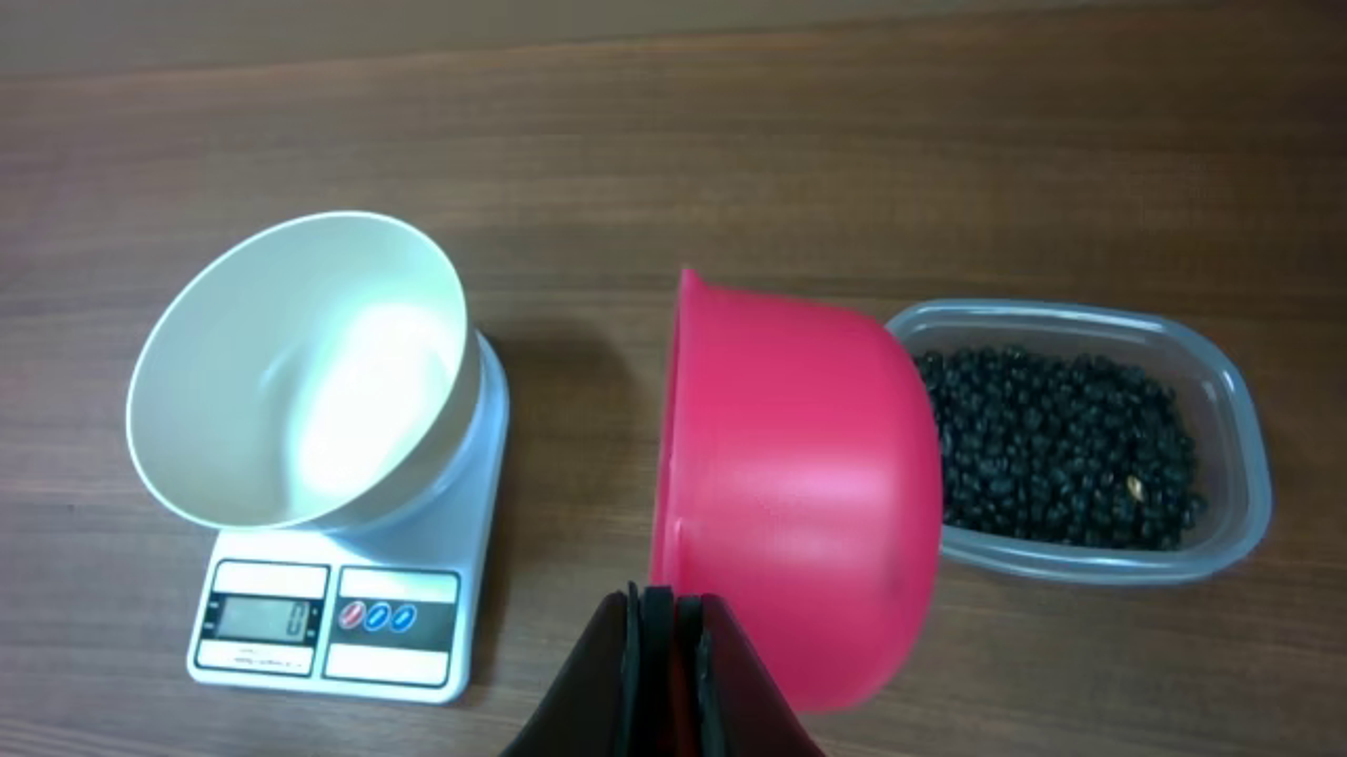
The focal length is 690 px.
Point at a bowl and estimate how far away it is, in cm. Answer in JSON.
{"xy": [302, 398], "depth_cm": 38.1}
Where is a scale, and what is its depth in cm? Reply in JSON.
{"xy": [339, 610], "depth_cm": 34.8}
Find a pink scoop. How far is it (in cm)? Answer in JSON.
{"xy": [796, 507], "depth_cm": 10.7}
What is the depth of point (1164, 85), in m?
0.45
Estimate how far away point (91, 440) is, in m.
0.44
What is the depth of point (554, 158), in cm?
48.8
